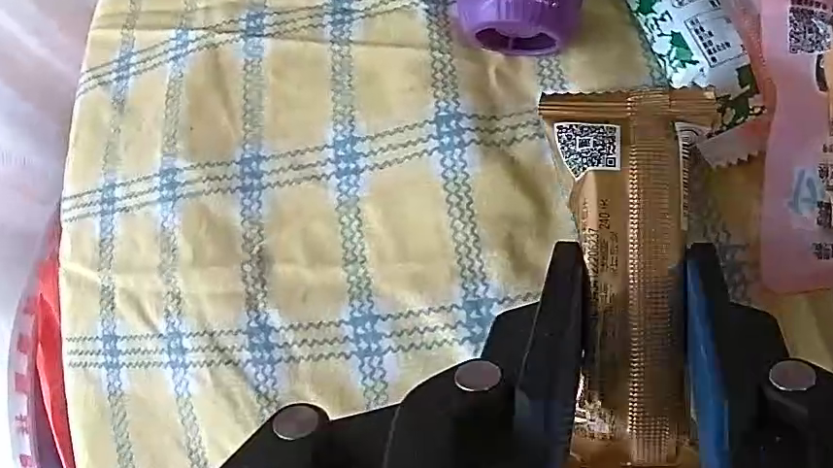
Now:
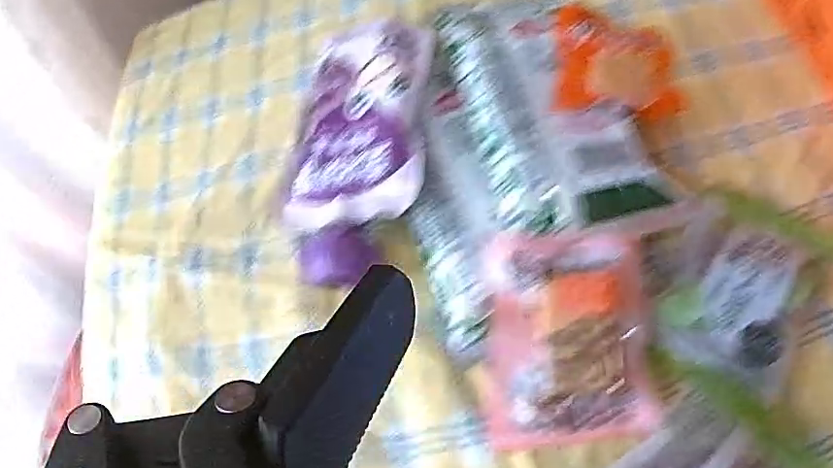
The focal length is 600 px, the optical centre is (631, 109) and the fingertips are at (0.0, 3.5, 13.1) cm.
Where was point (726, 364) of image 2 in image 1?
out of view
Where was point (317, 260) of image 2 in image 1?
[484, 0]
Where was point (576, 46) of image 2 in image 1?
out of view
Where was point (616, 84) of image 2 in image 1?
out of view
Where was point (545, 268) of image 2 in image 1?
out of view
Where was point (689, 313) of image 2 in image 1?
out of view
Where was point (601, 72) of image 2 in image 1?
out of view
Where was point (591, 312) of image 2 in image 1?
out of view
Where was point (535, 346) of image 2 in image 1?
out of view
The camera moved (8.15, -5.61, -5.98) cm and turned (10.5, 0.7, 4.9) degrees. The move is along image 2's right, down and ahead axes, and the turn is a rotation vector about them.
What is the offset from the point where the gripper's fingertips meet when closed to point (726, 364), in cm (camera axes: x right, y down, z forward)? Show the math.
Same point in image 1: out of view, so can't triangulate
Estimated depth ≈ 20.2 cm
Right of the camera ≈ 3.4 cm
Down from the camera ≈ 9.3 cm
From the fingertips = (right, down, depth) - fingertips = (3.4, 9.3, 20.2) - (0.0, 3.5, 13.1) = (3.4, 5.8, 7.1) cm
If I closed now, would that point be between the fingertips? no
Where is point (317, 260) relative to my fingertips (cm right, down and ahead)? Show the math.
Same point in image 1: (484, 0)
Lens distortion: too large to triangulate
Estimated depth ≈ 20.3 cm
Right of the camera ≈ -12.1 cm
Down from the camera ≈ 5.8 cm
From the fingertips = (right, down, depth) - fingertips = (-12.1, 5.8, 20.3) - (0.0, 3.5, 13.1) = (-12.1, 2.3, 7.2) cm
If I closed now, would that point be between the fingertips? no
